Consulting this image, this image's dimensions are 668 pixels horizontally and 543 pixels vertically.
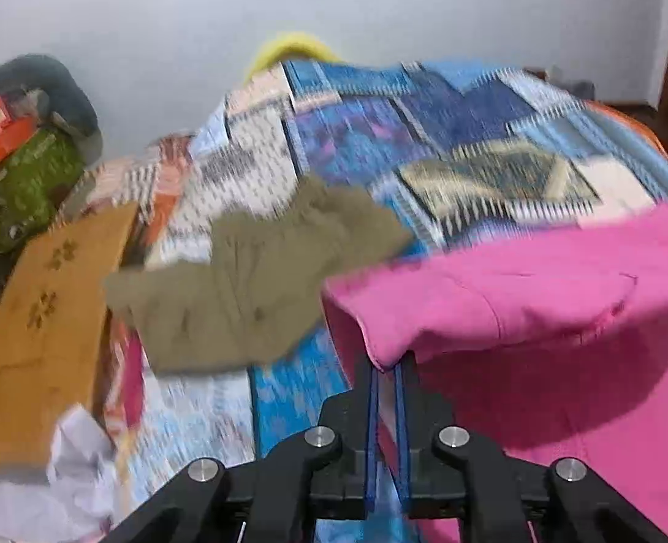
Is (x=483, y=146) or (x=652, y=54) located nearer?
(x=483, y=146)

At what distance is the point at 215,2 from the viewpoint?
107.4cm

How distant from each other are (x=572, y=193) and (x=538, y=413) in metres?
0.31

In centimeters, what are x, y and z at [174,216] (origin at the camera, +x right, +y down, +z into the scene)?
(-25.4, -8.5, 55.4)

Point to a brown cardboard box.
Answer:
[40, 326]

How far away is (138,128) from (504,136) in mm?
1421

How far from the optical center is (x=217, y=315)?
15.24 inches

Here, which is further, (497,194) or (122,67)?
(122,67)

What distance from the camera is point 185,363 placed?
34.0cm

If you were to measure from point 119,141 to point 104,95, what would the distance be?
215mm

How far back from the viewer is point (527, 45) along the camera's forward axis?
52.89 inches

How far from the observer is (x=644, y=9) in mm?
1148

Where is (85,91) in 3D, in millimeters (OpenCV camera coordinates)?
(-1041, -710, 1159)

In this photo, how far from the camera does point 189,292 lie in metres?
0.40

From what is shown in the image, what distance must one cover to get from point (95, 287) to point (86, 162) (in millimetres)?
1254

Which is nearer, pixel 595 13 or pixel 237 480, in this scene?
pixel 237 480

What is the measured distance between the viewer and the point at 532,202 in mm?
359

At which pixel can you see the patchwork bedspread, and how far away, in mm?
(445, 130), 554 mm

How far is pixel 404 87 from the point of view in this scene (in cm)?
66.9
